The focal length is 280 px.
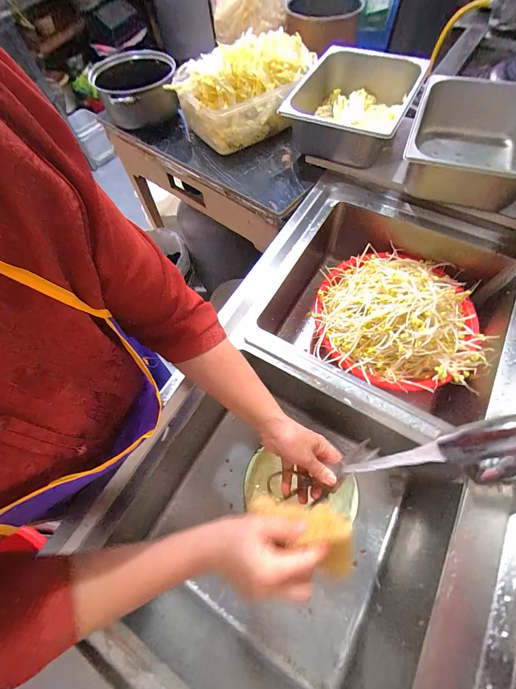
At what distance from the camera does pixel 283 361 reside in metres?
0.500

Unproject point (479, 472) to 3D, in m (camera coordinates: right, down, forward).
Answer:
(0.281, 0.162, 0.353)

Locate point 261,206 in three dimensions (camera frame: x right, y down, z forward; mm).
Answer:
(10, -346, 699)

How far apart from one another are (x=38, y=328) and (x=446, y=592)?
539mm

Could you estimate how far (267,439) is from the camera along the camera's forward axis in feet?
1.260

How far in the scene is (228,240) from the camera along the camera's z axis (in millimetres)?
1185

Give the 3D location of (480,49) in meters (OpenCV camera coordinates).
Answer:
(0.772, -1.021, 0.963)

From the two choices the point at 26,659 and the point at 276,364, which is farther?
the point at 276,364

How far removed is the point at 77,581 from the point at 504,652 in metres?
0.484

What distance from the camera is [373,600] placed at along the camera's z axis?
1.622 ft

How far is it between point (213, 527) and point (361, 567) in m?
0.379

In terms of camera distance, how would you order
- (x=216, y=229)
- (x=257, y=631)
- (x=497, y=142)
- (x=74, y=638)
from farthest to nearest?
(x=216, y=229), (x=497, y=142), (x=257, y=631), (x=74, y=638)

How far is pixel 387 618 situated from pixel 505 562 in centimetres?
23.3

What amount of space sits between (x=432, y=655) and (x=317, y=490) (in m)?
0.226

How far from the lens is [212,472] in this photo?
61.0 cm

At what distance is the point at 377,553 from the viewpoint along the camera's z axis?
20.97 inches

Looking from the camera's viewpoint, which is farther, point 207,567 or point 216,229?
point 216,229

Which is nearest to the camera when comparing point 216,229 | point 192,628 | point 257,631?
point 192,628

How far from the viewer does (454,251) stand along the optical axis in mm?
645

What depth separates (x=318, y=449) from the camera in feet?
1.303

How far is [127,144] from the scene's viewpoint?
0.934m

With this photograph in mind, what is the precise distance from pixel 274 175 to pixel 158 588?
0.882m

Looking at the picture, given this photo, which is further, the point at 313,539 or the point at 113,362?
the point at 313,539
